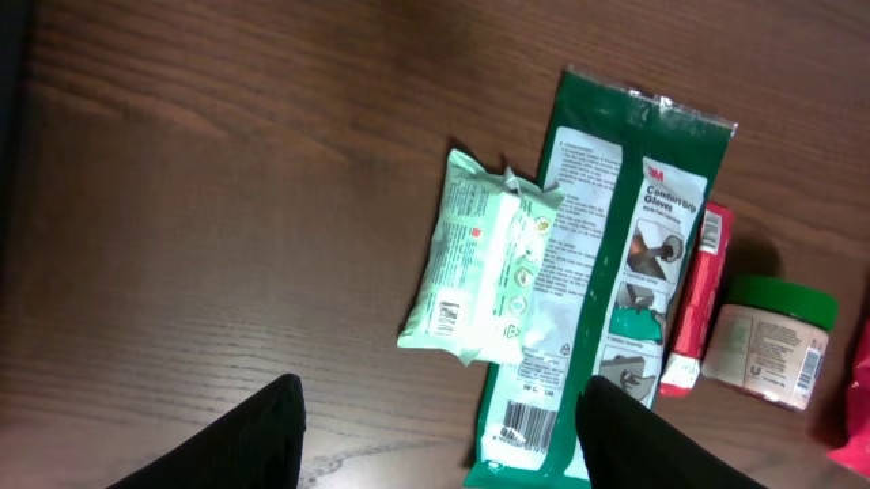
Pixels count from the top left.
Operator: Wedging a spacer between the package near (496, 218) and the jar, should it be placed just right or left of the package in the image?
Robot: Right.
Operator: After a quarter turn counterclockwise, is the jar below or above the package?
Robot: Above.
Operator: After a left-right mirror of this image, would the red snack bag near (704, 273) sit in the right or left half?
Robot: Left.
